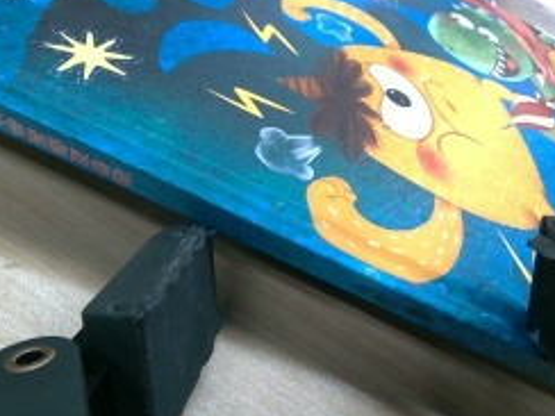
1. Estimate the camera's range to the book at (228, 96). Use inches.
4.7 inches
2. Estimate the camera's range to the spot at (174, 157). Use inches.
3.9 inches
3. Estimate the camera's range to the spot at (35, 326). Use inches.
4.0 inches
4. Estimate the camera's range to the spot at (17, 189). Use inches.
4.8 inches
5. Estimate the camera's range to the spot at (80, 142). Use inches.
3.8 inches
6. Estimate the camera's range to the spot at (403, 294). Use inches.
3.6 inches
